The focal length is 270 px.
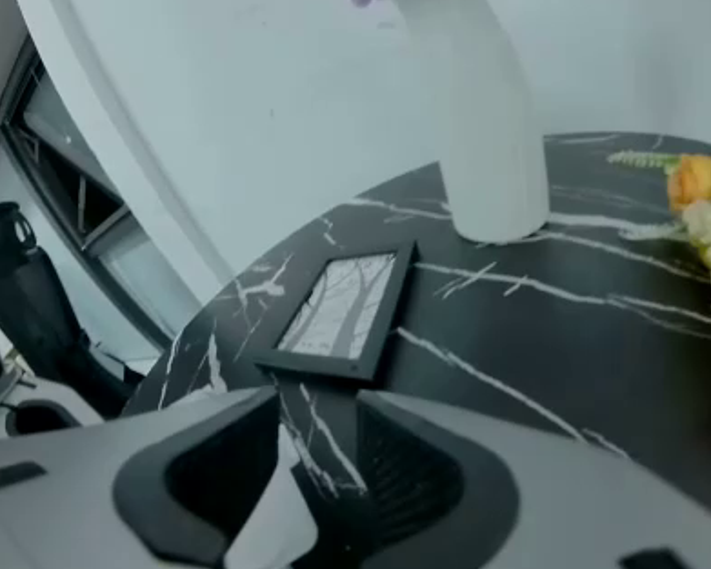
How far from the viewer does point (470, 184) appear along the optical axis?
0.713 ft

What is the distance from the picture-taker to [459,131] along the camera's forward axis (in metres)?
0.19

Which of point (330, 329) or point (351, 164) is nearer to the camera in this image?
point (330, 329)

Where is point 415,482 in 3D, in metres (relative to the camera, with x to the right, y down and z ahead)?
(0.021, 0.064, 0.080)

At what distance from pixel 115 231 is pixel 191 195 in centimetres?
77.3

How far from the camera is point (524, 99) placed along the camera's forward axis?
166mm

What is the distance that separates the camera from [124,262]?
1.09m

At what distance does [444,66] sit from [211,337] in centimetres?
36.0

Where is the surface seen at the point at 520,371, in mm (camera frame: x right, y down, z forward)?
(97, 51, 148)

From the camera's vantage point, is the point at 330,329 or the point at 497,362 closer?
the point at 497,362

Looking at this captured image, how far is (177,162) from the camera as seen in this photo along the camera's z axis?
1.566 feet

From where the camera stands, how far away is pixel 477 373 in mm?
159

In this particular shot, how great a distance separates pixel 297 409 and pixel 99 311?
1.98 metres

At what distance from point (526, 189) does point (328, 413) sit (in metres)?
0.23

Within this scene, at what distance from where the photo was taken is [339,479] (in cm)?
14.0

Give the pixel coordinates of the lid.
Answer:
(268,524)

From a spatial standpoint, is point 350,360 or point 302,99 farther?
point 302,99

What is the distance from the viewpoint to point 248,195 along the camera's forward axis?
0.52 meters
